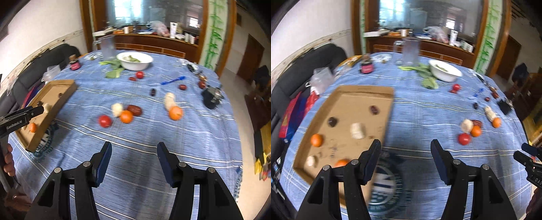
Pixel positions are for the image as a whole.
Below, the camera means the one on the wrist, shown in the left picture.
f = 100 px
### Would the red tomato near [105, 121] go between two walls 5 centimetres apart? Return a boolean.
True

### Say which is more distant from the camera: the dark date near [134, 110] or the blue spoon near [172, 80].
The blue spoon

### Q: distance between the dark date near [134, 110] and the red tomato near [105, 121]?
About 7.6 centimetres

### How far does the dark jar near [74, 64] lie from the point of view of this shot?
About 45.1 centimetres

